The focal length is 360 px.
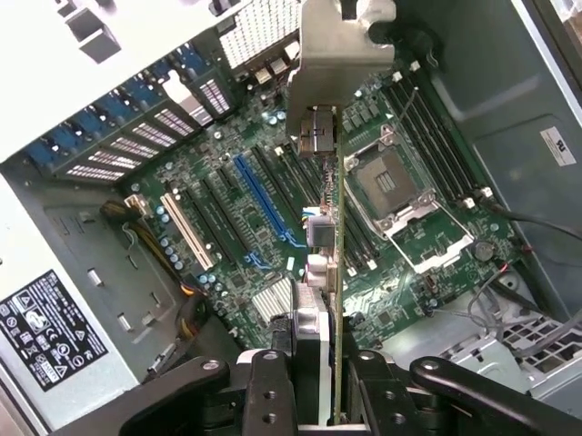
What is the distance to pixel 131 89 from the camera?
0.242m

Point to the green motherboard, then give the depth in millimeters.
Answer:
(228, 163), 366 millimeters

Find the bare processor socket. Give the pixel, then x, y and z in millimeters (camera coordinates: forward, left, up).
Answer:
(382, 181), at (367, -95, 42)

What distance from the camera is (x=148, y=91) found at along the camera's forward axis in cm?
24.8

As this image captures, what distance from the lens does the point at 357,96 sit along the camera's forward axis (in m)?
0.359

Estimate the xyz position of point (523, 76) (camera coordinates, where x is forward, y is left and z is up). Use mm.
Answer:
(248, -163, 102)

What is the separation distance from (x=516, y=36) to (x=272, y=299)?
11.55 inches

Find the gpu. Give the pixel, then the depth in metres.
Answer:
[331, 244], 0.135 metres

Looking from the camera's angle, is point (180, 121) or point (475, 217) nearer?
point (180, 121)

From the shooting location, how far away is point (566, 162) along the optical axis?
0.258m

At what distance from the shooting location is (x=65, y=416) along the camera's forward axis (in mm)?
230

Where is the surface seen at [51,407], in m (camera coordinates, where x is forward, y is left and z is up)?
(0.230, 0.155, -0.120)

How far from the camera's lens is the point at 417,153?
0.366 meters

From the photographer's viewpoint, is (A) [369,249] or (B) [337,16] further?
(A) [369,249]

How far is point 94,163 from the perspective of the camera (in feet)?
0.941

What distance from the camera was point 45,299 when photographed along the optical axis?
0.226m

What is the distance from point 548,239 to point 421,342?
164 millimetres

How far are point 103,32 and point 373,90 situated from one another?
10.58 inches

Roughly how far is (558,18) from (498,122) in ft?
0.325

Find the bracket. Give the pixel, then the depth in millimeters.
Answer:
(333, 45), 89 millimeters

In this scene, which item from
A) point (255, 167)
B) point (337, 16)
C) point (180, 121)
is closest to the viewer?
point (337, 16)
